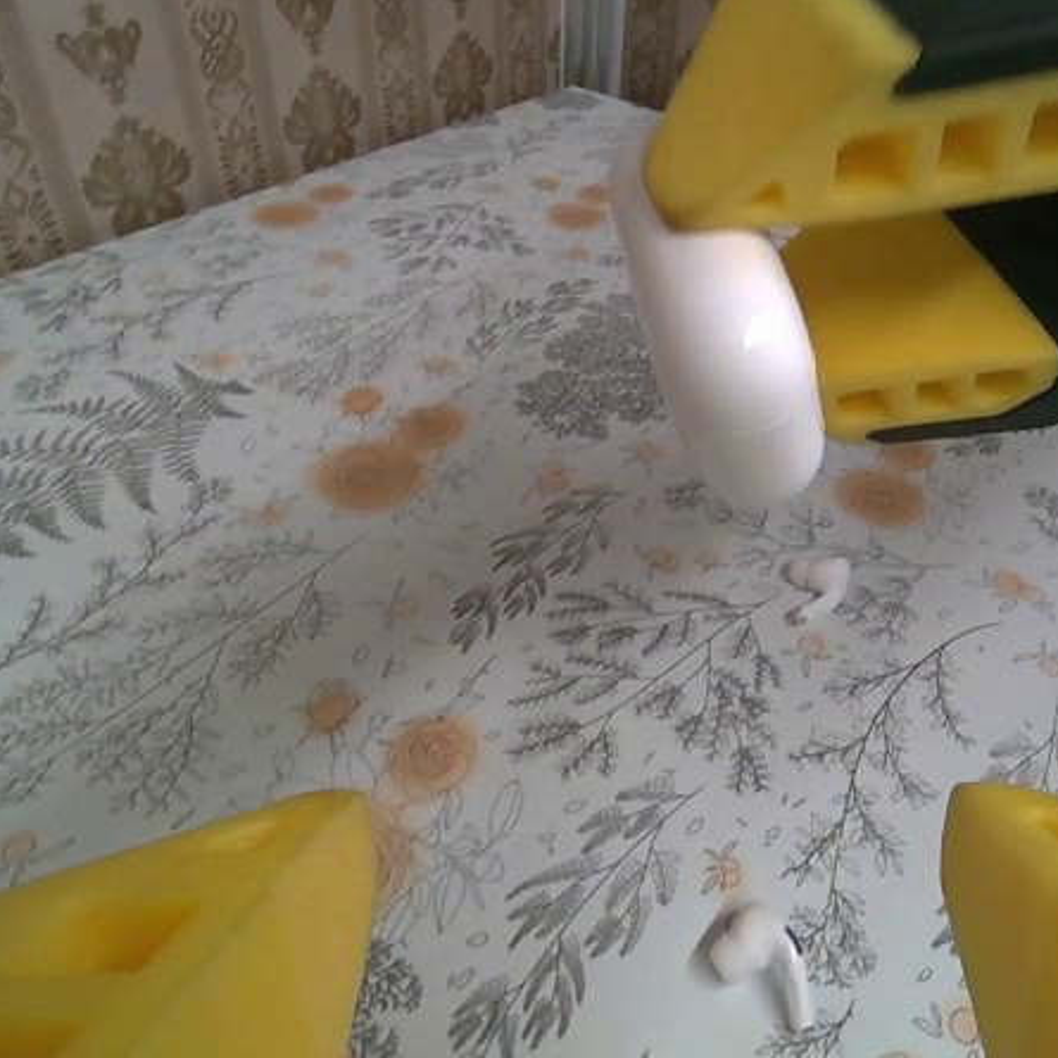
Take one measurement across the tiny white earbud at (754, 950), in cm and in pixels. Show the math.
Real size ≈ 2.7 cm
Edges: (723, 928), (809, 990)
Apparent size = √((809 - 723)² + (990 - 928)²) = 106 px
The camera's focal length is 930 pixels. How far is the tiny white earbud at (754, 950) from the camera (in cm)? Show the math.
Distance from the camera = focal length × real size / apparent size = 930 × 2.7 / 106 = 23.7 cm
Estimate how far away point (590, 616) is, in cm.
34.1
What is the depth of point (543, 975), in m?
0.243
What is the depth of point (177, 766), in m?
0.281
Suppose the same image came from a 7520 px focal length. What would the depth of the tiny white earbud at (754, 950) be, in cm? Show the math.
Distance from the camera = focal length × real size / apparent size = 7520 × 2.7 / 106 = 191.5 cm
